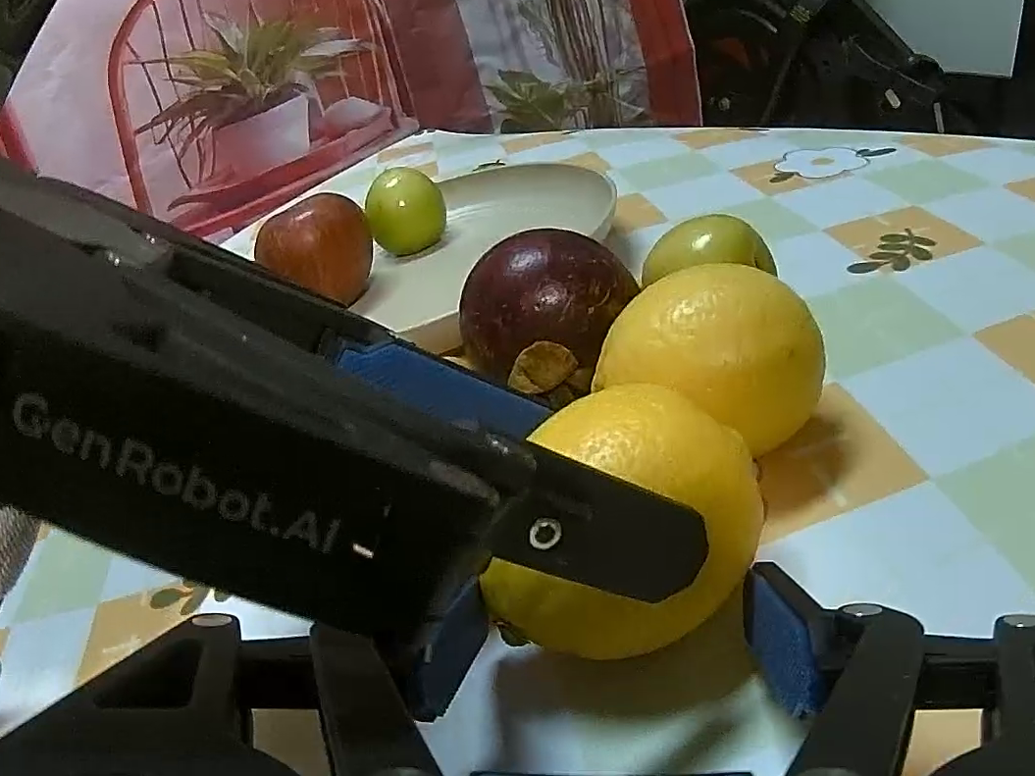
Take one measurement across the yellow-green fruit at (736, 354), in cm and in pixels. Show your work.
Physical span: about 5.5 cm
Edges: (625, 309), (821, 389)
Apparent span = sqrt((821 - 625)^2 + (389 - 309)^2) = 212 px
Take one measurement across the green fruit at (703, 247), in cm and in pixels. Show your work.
Physical span: about 3.9 cm
Edges: (649, 252), (764, 242)
Apparent span = sqrt((764 - 649)^2 + (252 - 242)^2) = 115 px
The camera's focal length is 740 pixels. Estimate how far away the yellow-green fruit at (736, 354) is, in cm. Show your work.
Distance from the camera = focal length * physical span / apparent span = 740 * 5.5 / 212 = 19.2 cm
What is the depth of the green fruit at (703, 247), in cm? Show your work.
Distance from the camera = focal length * physical span / apparent span = 740 * 3.9 / 115 = 25.1 cm
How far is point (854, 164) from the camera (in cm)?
38.3
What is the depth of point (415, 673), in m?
0.10
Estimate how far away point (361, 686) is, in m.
0.07
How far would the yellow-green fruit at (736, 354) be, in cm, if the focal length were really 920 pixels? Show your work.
Distance from the camera = focal length * physical span / apparent span = 920 * 5.5 / 212 = 23.9 cm
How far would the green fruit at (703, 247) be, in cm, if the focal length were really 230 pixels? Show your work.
Distance from the camera = focal length * physical span / apparent span = 230 * 3.9 / 115 = 7.8 cm
